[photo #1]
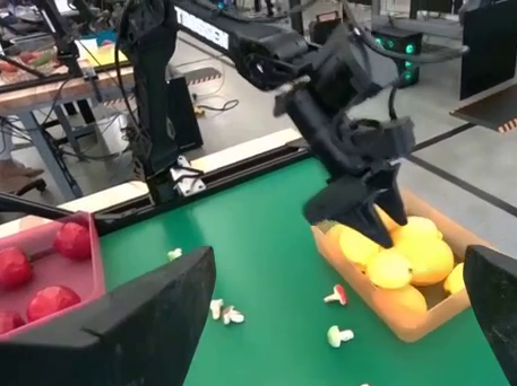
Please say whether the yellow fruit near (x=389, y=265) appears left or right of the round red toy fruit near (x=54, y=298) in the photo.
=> right
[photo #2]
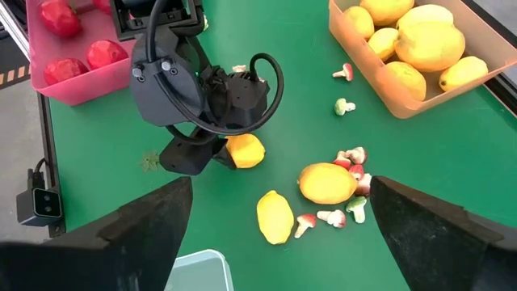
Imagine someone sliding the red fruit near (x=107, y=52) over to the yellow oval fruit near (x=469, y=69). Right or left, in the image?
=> right
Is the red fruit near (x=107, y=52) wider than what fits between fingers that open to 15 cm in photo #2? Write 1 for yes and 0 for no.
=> 0
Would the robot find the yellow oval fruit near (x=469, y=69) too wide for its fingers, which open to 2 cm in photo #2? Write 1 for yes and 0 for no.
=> 1
